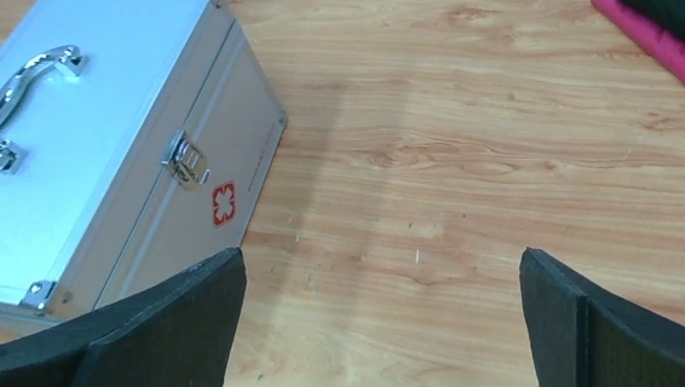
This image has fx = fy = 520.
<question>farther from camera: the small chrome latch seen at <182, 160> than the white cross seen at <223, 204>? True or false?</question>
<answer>false</answer>
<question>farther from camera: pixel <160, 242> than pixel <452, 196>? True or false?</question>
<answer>false</answer>
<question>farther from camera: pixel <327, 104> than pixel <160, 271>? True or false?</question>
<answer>true</answer>
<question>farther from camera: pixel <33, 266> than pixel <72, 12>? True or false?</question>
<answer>false</answer>
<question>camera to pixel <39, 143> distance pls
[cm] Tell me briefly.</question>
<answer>The depth of pixel <39, 143> is 35.2 centimetres.</answer>
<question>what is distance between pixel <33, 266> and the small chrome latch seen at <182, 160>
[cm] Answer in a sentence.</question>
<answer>The direct distance between pixel <33, 266> and the small chrome latch seen at <182, 160> works out to 10.7 centimetres.</answer>
